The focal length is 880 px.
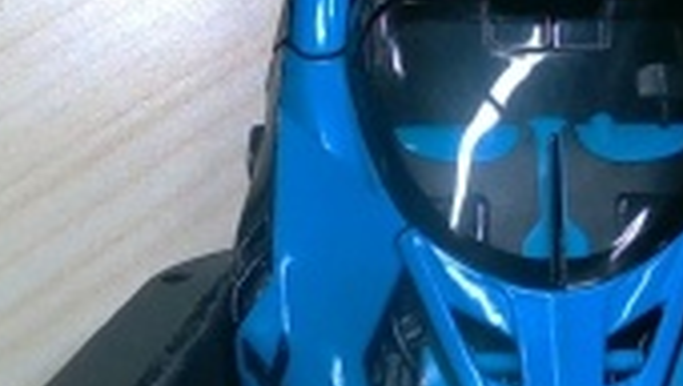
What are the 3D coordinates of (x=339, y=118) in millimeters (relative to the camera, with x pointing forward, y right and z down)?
(88, 0, -7)

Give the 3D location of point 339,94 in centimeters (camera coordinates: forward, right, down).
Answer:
(8.9, 0.0, -1.0)

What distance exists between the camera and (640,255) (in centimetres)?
7.7

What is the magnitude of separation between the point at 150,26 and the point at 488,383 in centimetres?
9.4

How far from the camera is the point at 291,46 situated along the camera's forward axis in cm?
9.4

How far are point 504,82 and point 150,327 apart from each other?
0.040m

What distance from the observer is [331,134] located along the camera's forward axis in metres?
0.087

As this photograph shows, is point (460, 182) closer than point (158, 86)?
Yes

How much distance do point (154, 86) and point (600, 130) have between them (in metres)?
0.078

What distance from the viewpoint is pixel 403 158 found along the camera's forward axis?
0.276ft

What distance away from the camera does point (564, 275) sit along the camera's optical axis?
0.251 ft

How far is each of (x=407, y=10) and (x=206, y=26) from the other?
0.062 meters

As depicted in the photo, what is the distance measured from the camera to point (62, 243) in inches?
4.90

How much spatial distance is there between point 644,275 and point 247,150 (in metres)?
0.067

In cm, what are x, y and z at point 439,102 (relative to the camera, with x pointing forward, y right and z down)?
(8.5, 1.0, -0.9)

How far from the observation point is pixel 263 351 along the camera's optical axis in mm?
78

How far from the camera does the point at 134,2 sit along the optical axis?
149 millimetres

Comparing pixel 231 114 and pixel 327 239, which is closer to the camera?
pixel 327 239

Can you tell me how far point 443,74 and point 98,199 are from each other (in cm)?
6.2

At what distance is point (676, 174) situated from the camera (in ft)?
0.260
